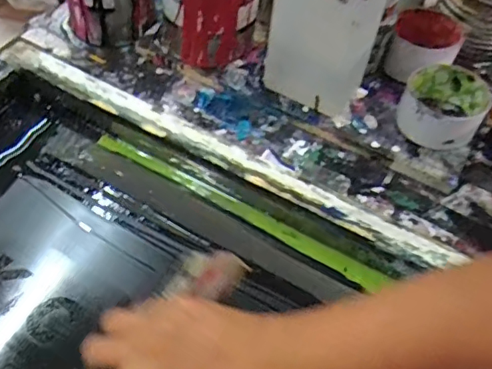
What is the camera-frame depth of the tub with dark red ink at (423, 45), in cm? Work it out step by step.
Edge pixels: (388, 47), (461, 46)
Actual size across the view ≈ 8.2 cm
Size in the image = √((461 − 388)² + (47 − 46)²) = 73 px
Focal length ≈ 530 px
Depth = focal length × actual size / size in the image = 530 × 8.2 / 73 = 59.5 cm
